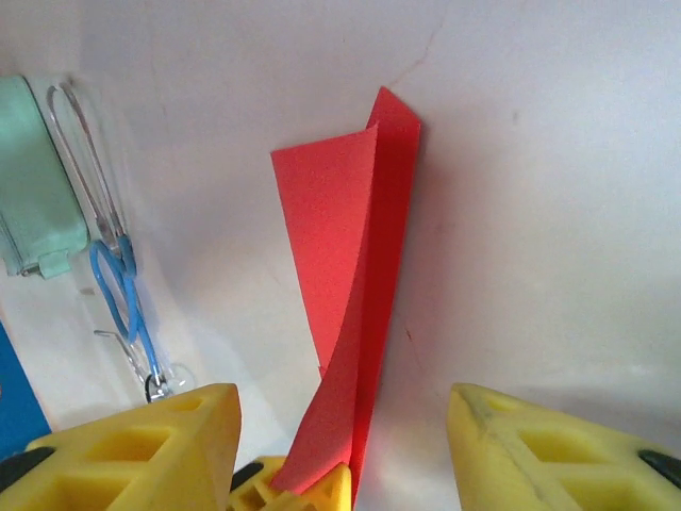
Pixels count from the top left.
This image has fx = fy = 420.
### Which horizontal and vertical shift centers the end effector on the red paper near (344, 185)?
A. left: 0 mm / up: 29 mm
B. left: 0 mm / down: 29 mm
A. left: 0 mm / up: 29 mm

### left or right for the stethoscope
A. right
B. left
B. left

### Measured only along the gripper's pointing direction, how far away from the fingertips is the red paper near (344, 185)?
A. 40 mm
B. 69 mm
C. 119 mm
B. 69 mm

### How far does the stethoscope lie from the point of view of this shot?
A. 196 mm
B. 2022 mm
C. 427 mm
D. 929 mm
C. 427 mm

